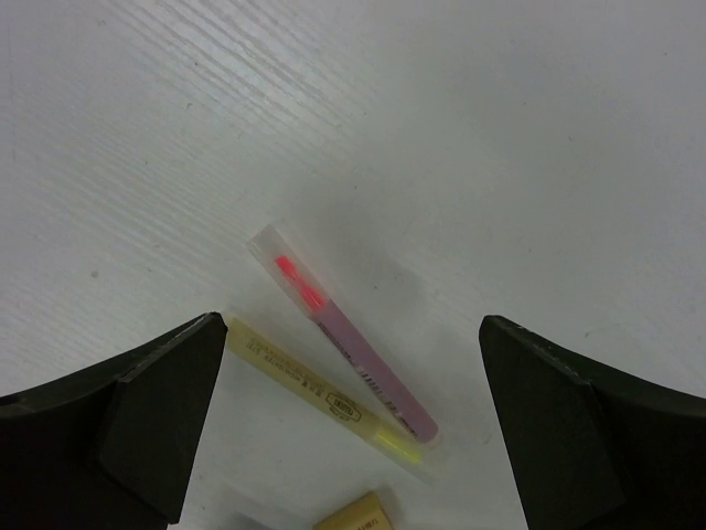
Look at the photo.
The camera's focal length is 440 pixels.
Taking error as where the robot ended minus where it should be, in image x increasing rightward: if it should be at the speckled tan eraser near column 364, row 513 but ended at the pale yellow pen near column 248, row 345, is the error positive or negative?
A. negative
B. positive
A. negative
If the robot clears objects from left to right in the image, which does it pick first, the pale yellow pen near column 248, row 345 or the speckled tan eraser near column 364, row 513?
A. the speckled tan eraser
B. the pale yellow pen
B. the pale yellow pen
